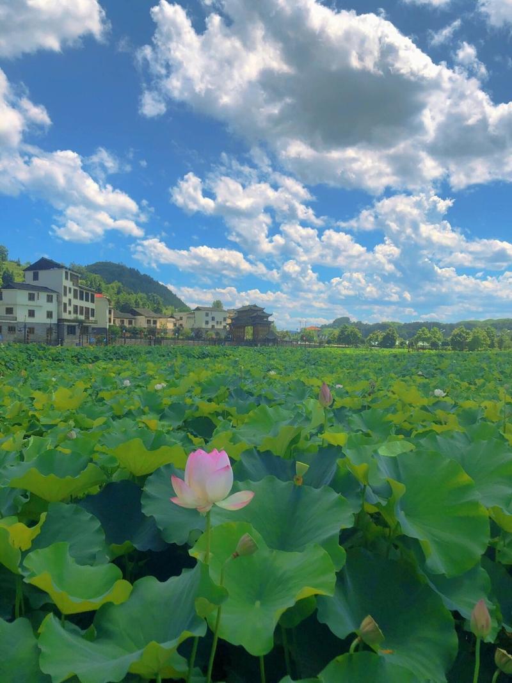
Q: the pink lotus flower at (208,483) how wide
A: 0.7 feet.
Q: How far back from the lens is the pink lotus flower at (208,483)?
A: 4.7 feet.
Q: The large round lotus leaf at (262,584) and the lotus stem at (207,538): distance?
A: 0.6 feet.
